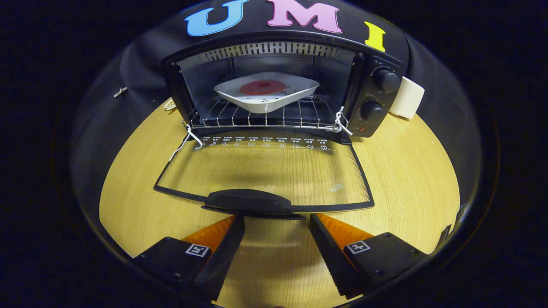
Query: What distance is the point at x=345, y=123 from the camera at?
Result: 18.3cm or so.
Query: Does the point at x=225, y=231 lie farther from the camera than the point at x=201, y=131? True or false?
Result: false
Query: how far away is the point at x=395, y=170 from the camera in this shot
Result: I'd say 19.7cm.
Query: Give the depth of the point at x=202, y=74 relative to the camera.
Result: That's 17.6cm.
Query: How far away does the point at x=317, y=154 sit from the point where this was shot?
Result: Approximately 20.8cm.
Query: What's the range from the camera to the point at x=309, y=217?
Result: Looks like 14.8cm.
